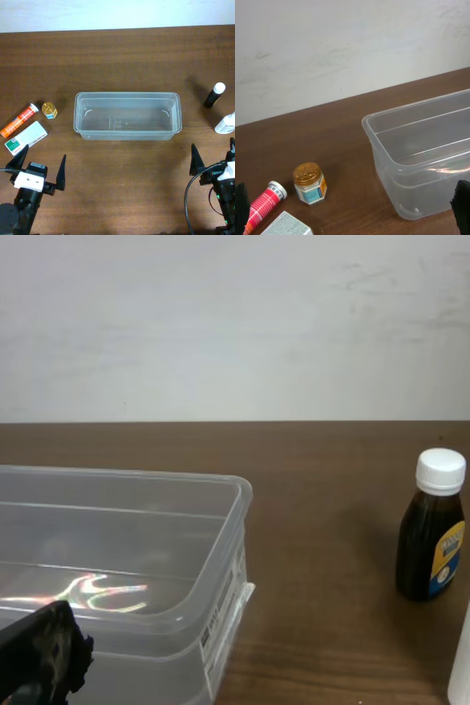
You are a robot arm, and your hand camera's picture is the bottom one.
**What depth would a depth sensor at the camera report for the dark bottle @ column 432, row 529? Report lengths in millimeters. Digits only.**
286

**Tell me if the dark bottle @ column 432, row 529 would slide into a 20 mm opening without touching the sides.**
No.

